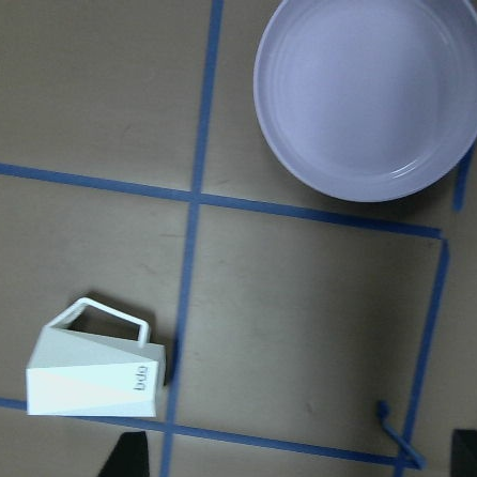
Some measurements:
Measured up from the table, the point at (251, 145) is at 0.0cm.
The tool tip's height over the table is 31.7cm.
